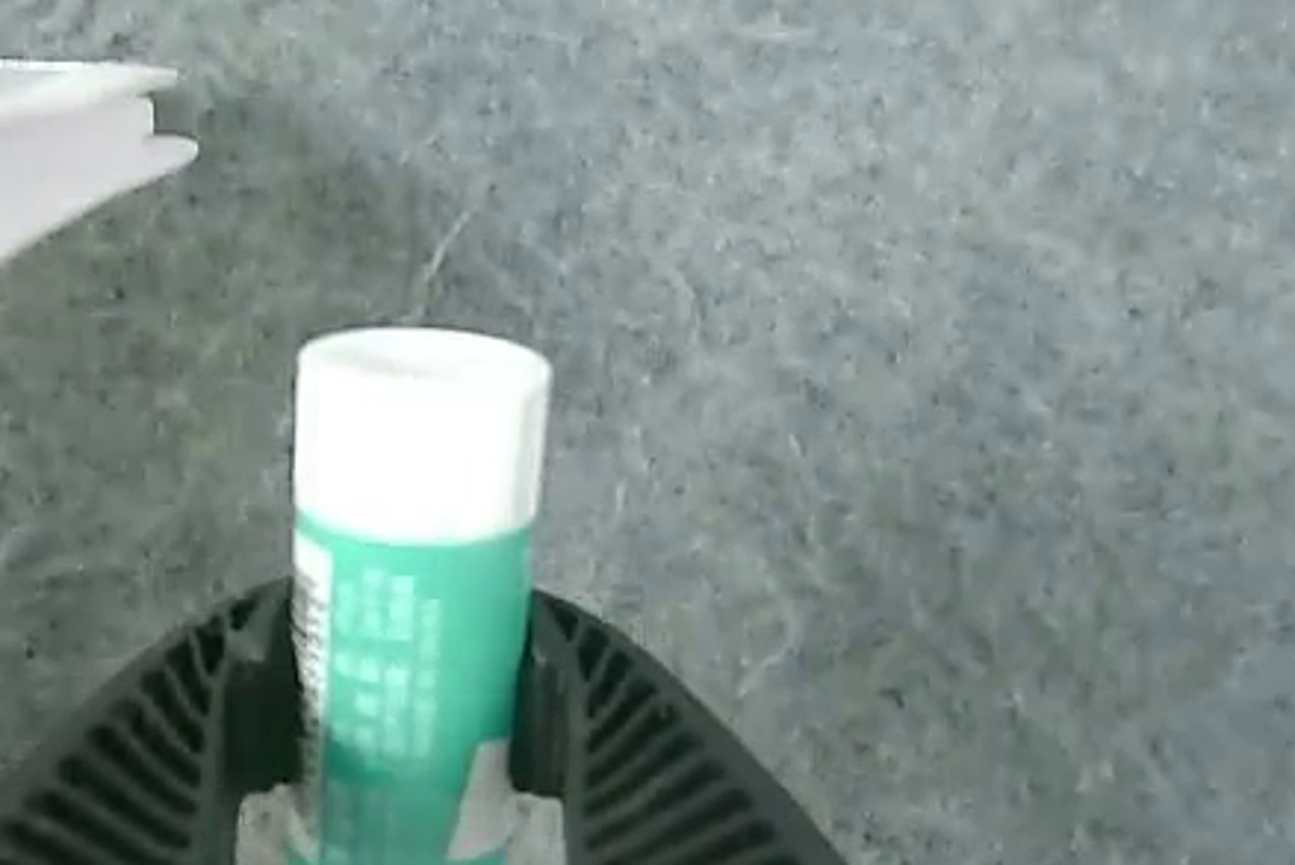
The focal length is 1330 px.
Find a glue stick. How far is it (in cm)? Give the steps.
Pixel: (417, 423)
Edges: (304, 721), (507, 727)
Span in the image = √((507 - 304)² + (727 - 721)²) = 203 px
Real span ≈ 1.9 cm
Distance = focal length × real span / span in the image = 1330 × 1.9 / 203 = 12.4 cm
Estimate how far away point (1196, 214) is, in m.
0.28
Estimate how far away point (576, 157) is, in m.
0.28
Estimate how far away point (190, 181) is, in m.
0.28
